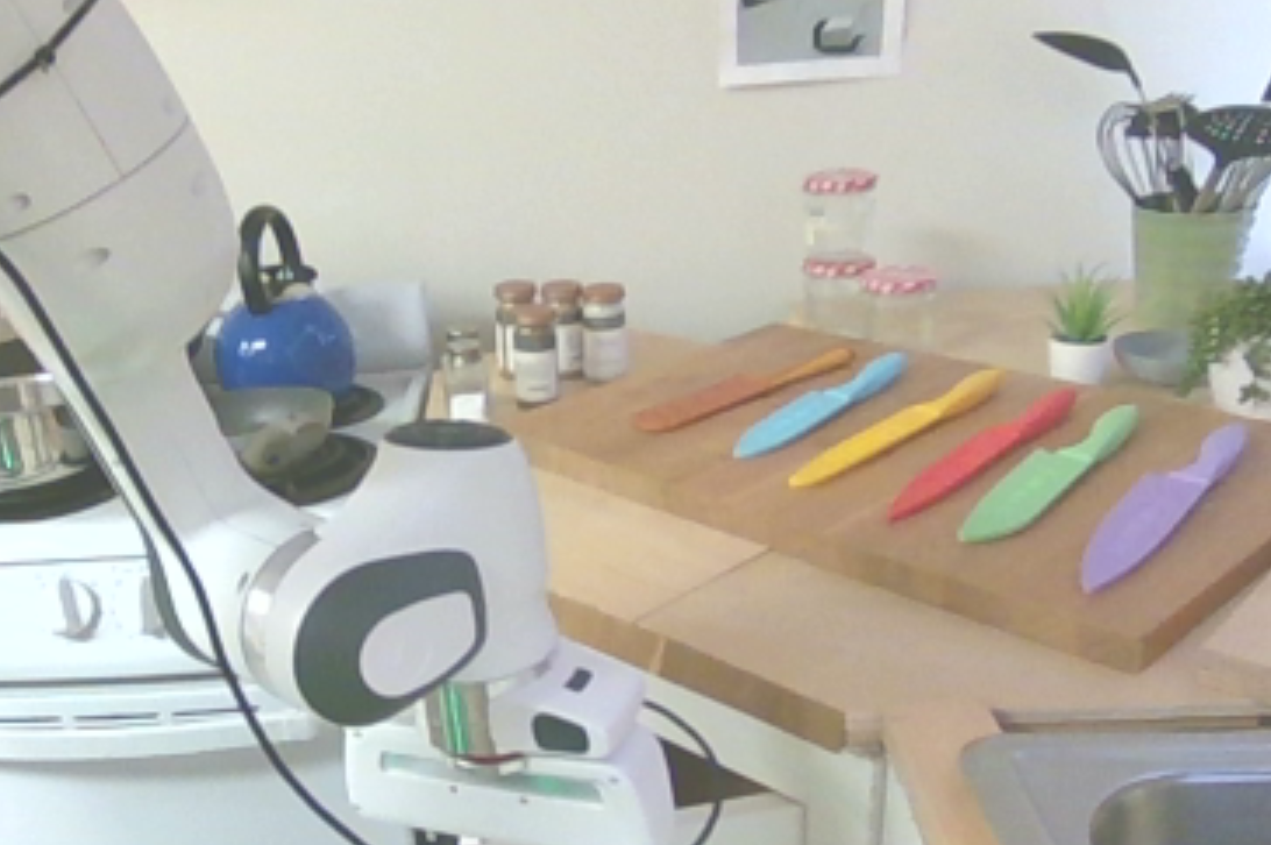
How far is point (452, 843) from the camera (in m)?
0.84
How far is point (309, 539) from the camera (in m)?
0.68
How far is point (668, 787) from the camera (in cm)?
76.7
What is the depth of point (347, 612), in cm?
64.3
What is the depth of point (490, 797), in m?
0.79
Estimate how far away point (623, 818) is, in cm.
75.1
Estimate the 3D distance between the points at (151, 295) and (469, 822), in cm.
39.9
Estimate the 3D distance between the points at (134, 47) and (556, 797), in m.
0.46
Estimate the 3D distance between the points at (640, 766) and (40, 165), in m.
0.44
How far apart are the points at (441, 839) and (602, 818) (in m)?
0.12
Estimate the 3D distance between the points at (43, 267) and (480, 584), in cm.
26.9
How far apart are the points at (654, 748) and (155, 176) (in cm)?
41.5
